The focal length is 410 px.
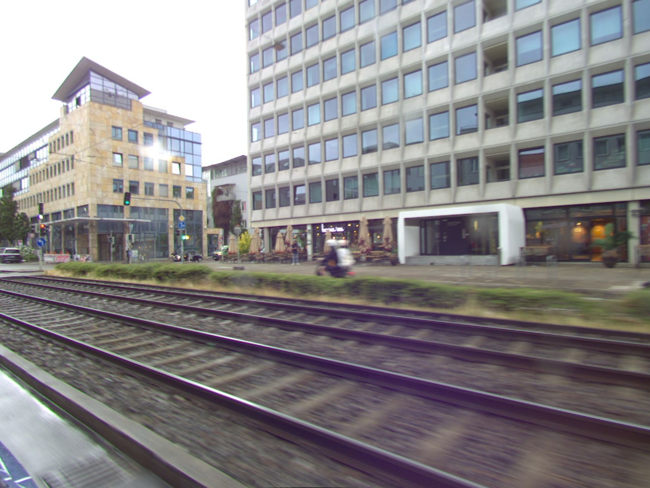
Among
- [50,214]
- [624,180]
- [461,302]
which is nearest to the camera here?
[461,302]

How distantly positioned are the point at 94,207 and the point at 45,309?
43.5 m

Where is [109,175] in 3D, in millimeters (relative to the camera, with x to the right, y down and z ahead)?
(-27314, -8495, 50559)

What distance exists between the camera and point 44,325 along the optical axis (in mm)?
8557

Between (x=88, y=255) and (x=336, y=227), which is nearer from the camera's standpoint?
(x=336, y=227)

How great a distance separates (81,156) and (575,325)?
57201 mm

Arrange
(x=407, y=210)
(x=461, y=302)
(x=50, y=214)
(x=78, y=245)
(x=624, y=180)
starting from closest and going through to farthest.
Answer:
(x=461, y=302), (x=624, y=180), (x=407, y=210), (x=78, y=245), (x=50, y=214)

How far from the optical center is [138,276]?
16611 millimetres

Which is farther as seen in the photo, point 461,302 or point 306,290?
point 306,290

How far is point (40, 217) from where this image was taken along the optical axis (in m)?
61.0

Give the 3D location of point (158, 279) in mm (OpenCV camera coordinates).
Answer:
(-6590, 1358, 15837)

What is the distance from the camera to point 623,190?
21673mm

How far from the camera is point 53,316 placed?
379 inches

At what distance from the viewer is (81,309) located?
9.61 m

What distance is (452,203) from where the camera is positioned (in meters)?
27.3

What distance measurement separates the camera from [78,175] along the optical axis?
2003 inches

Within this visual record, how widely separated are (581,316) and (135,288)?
1481 centimetres

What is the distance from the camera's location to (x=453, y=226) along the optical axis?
2622cm

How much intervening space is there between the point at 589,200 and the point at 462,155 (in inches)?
301

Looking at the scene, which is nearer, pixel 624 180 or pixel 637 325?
pixel 637 325

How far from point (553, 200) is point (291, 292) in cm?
1912

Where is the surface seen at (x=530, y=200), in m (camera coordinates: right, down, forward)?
(12.17, -2.49, 24.41)

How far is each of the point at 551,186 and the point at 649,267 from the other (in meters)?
6.60
